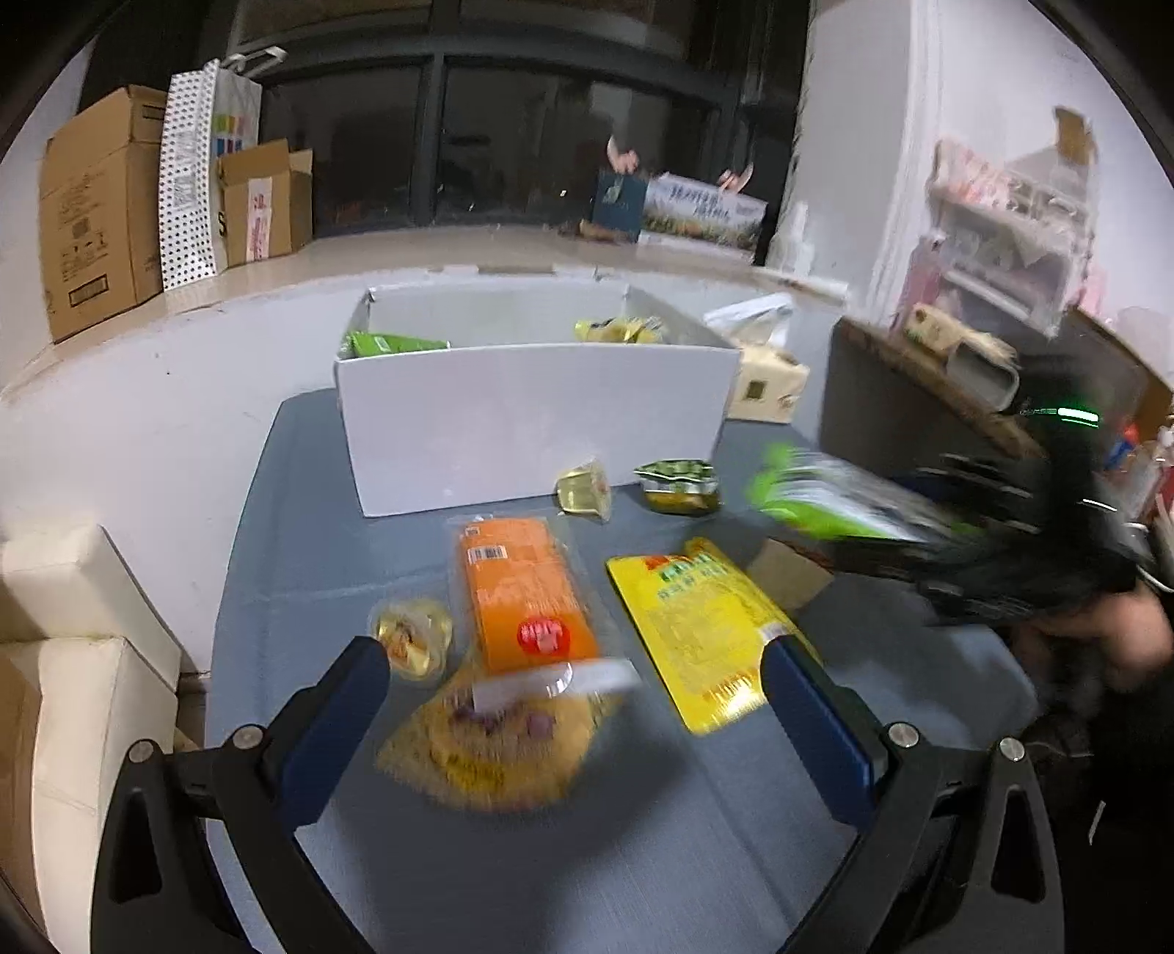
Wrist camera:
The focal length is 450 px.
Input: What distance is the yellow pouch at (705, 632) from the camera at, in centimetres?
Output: It's about 23.5 centimetres away.
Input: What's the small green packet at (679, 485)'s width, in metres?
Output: Approximately 0.057 metres.
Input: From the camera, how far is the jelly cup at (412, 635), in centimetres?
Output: I'd estimate 20.8 centimetres.
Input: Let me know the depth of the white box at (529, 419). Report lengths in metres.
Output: 0.292 metres from the camera.
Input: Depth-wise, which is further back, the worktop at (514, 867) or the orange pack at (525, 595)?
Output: The orange pack is the more distant one.
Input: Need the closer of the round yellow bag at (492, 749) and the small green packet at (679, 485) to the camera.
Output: The closer one is the round yellow bag.
